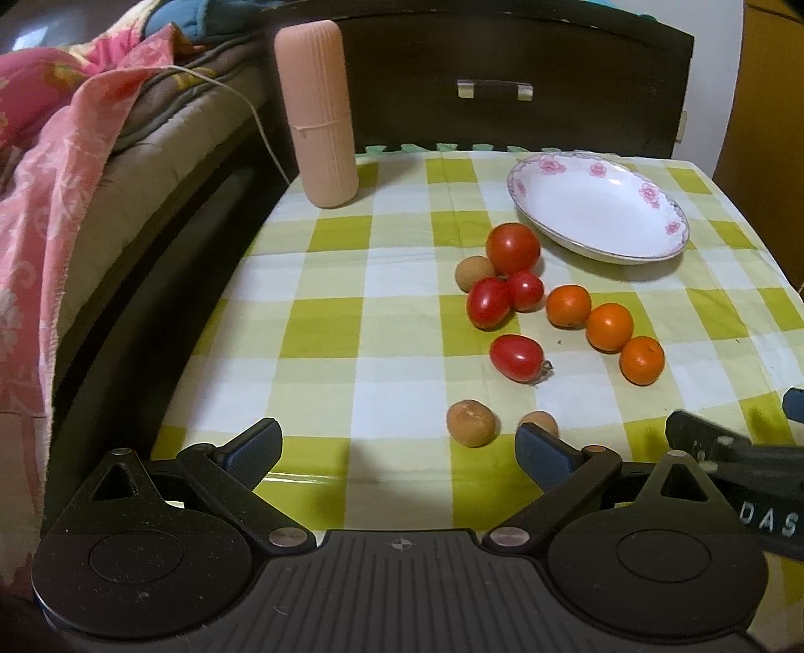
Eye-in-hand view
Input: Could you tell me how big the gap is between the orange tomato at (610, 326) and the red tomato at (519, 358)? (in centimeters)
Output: 4.2cm
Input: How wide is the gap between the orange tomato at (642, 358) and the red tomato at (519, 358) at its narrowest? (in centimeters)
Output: 5.3cm
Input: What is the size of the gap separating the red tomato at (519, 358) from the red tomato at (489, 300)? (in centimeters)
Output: 2.0cm
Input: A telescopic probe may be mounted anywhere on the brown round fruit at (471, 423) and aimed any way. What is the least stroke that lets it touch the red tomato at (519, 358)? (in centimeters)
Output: 3.3cm
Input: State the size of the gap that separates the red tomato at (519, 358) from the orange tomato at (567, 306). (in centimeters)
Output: 3.5cm
